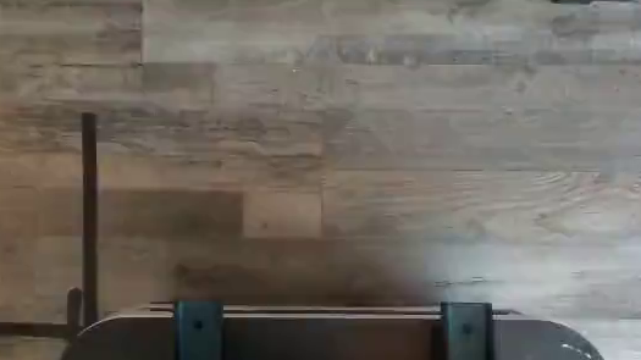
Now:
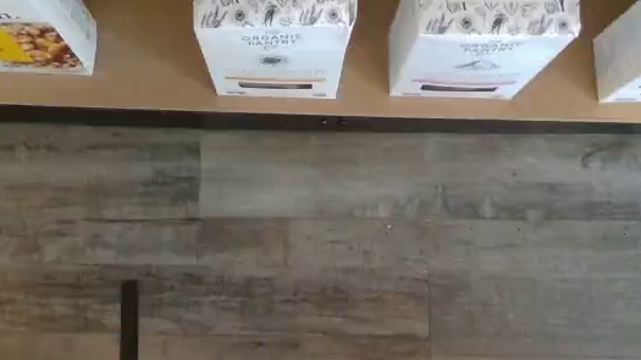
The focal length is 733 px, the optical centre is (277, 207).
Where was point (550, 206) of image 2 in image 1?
[421, 54]
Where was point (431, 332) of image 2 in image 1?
[324, 152]
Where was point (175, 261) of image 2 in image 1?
[124, 98]
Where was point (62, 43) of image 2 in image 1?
out of view
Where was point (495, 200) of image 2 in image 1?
[378, 49]
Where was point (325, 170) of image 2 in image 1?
[243, 24]
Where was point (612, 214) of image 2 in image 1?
[469, 59]
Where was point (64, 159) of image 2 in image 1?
[32, 15]
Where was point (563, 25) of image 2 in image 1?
out of view
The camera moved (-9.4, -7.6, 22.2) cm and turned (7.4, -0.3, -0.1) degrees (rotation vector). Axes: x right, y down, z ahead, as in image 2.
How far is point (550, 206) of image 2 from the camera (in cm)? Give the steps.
Match in image 1: (421, 54)
Lens distortion: small
With the camera's turn undone = (421, 54) rotated by (-7.4, 0.3, 0.1) degrees = (423, 151)
Shift in x = 423 - 550 = -127 px
Pixels from centre = 423 - 277 = 146 px
Depth = (focal length · move right - pixels from centre · move ahead) / shift = (733 · (-9.4) - 146 · 22.2) / (-127) = (-6890.2 - 3241.2) / (-127) = -10131.4 / (-127) = 79.8 cm
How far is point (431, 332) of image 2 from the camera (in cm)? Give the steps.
Match in image 1: (324, 152)
Lens distortion: small
With the camera's turn undone = (324, 152) rotated by (-7.4, 0.3, 0.1) degrees = (328, 247)
Shift in x = 328 - 431 = -103 px
Pixels from centre = 328 - 277 = 51 px
Depth = (focal length · move right - pixels from centre · move ahead) / shift = (733 · (-9.4) - 51 · 22.2) / (-103) = (-6890.2 - 1132.2) / (-103) = -8022.4 / (-103) = 77.9 cm
